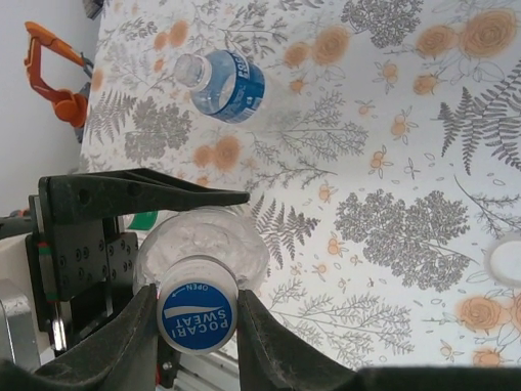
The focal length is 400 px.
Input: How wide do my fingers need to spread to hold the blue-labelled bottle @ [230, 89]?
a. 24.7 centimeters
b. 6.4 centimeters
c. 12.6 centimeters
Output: b. 6.4 centimeters
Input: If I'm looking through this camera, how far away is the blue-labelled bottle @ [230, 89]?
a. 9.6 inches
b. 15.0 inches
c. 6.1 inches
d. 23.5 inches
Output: b. 15.0 inches
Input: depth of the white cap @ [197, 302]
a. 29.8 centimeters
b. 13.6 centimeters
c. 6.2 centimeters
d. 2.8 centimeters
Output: b. 13.6 centimeters
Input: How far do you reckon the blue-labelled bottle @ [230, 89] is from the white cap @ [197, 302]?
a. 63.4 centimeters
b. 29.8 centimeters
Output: b. 29.8 centimeters
